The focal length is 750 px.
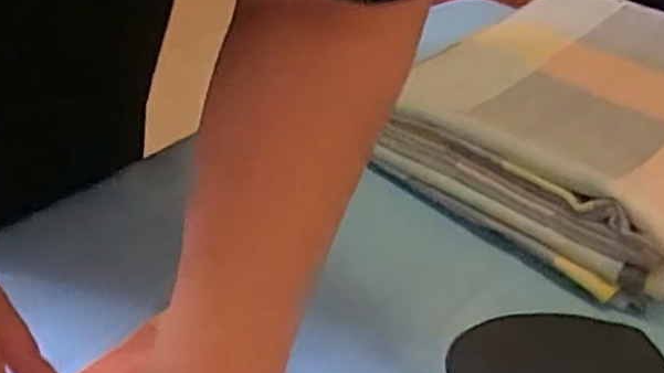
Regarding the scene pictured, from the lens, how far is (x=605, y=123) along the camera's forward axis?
636mm

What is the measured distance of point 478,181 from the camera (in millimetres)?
568

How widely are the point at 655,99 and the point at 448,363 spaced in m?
0.376

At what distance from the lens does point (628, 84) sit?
2.446 ft

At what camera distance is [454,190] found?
0.575 m

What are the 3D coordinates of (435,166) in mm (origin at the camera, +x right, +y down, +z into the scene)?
(75, -16, 580)

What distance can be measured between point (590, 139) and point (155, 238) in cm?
33.5

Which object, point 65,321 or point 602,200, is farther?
point 602,200

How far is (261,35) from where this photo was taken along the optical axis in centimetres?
33.6

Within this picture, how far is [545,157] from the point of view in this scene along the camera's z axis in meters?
0.571

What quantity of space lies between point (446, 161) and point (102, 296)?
268 millimetres

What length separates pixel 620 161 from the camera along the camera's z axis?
58.2cm

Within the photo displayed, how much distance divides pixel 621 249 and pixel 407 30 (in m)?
0.262

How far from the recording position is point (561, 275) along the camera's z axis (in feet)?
1.772

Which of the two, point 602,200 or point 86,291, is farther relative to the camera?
point 602,200

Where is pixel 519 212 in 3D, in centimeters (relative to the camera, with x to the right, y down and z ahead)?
(12.8, 1.7, 55.5)

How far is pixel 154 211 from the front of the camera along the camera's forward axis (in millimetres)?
518

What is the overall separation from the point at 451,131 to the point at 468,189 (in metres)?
0.045

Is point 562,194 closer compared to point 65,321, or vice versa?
point 65,321

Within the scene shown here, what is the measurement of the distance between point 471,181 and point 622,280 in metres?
0.116

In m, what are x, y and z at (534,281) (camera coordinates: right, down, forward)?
(0.134, 0.064, 0.545)
